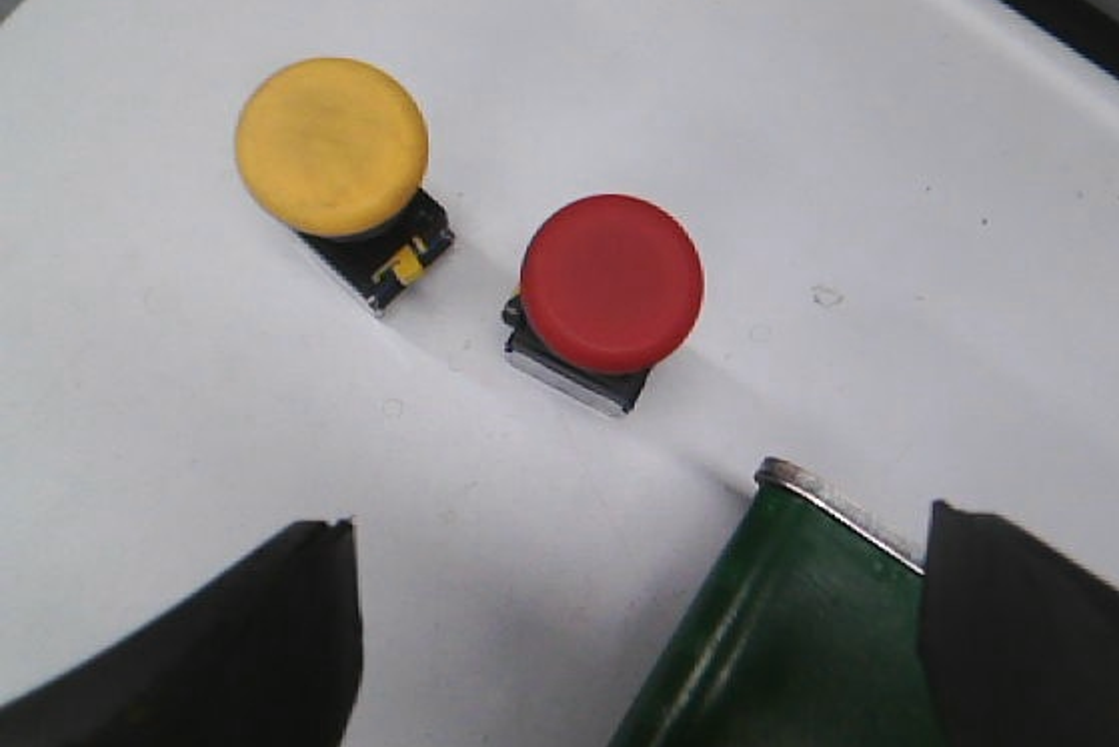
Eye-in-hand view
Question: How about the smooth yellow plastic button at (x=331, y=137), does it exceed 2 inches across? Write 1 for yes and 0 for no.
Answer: 0

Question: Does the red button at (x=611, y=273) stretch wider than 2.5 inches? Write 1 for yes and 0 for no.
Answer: 0

